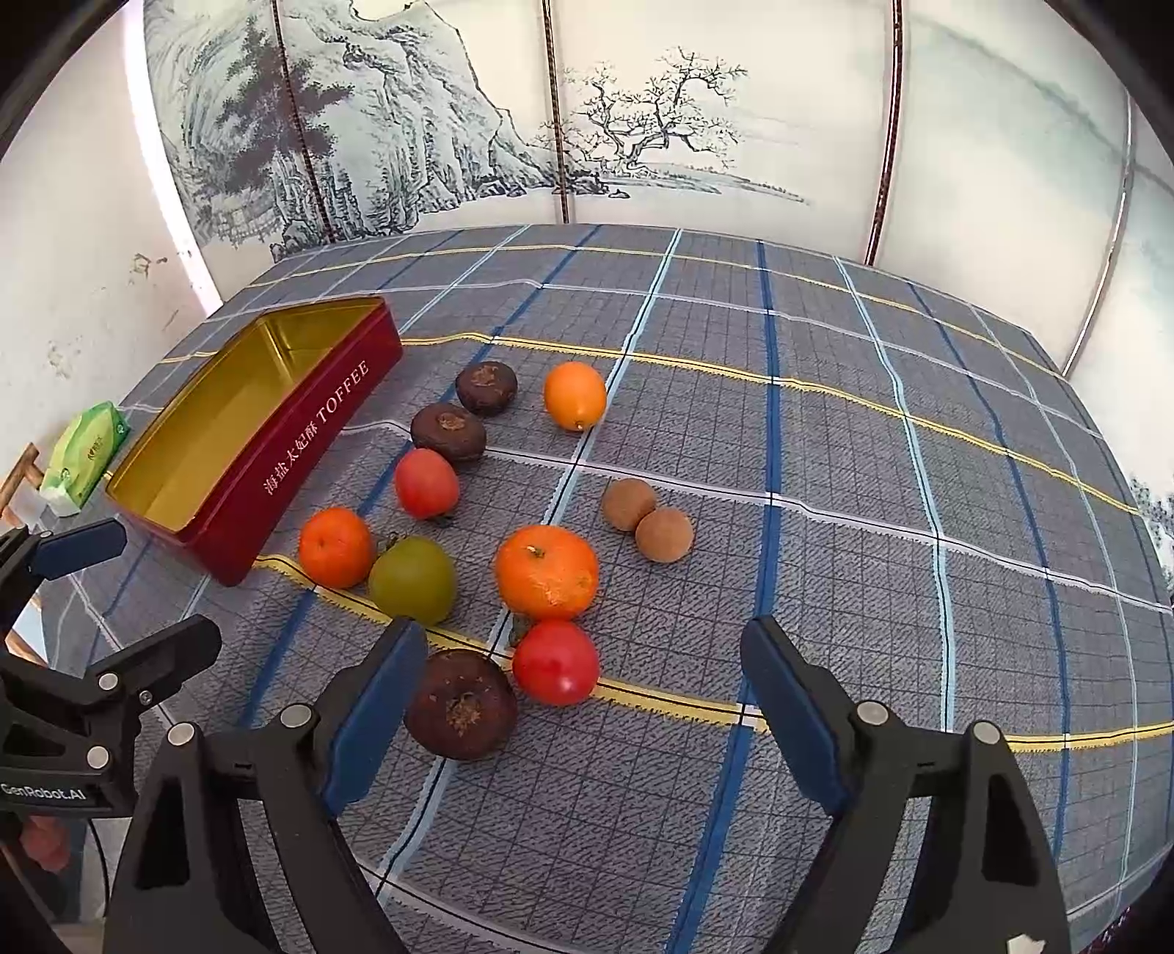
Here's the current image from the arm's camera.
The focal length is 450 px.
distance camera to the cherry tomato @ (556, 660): 14.8 cm
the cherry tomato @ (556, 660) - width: 3.1 cm
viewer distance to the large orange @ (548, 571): 16.6 cm
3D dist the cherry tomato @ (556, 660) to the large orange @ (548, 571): 3.4 cm
